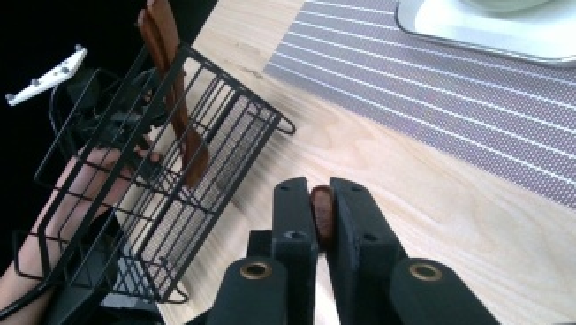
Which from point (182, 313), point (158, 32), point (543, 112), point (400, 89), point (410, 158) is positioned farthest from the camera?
point (182, 313)

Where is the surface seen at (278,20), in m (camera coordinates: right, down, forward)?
(-0.011, -0.161, 0.443)

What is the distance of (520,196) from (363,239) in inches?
7.09

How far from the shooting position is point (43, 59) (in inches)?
36.40

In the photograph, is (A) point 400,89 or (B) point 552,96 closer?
(B) point 552,96

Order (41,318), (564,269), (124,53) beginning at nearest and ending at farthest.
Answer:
(564,269) < (41,318) < (124,53)

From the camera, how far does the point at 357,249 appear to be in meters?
0.075

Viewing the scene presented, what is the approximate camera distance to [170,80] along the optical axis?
26.7 centimetres

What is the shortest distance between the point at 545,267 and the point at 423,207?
0.073 metres

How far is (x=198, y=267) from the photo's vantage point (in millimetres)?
372

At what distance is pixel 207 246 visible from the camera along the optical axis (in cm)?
37.5

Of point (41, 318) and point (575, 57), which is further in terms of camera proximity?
point (41, 318)

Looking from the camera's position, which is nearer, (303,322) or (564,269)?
(303,322)

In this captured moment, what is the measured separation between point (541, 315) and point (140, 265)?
0.372 metres

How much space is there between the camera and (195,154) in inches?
13.16

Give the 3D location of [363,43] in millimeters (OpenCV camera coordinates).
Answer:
(65, -103, 340)

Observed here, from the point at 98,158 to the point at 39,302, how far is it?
0.635 feet

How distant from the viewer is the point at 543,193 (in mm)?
207

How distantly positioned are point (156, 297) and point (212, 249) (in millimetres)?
66

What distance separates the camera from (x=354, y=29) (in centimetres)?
35.4

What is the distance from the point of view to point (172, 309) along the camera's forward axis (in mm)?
374

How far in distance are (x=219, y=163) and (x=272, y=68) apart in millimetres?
117

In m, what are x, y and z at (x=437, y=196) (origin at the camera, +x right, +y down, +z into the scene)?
(0.095, 0.022, 0.245)
